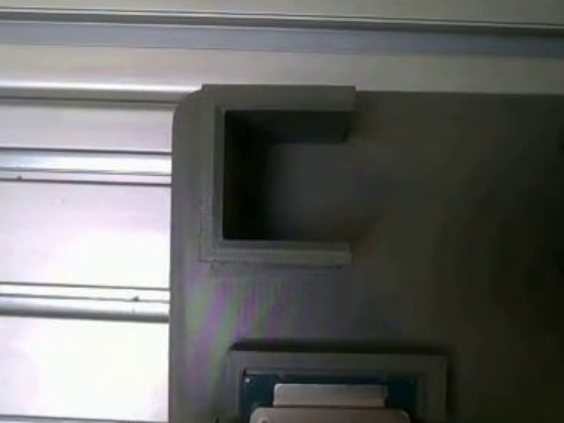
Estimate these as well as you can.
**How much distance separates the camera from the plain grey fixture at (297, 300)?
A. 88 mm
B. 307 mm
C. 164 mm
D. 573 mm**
C

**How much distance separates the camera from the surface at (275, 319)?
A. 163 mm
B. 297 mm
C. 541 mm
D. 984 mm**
A

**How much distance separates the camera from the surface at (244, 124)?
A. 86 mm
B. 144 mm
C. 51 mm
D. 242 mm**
B

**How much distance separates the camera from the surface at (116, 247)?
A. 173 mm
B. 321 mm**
A

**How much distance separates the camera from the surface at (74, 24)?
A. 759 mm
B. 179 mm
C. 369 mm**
B

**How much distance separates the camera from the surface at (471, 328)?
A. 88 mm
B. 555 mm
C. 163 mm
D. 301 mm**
C

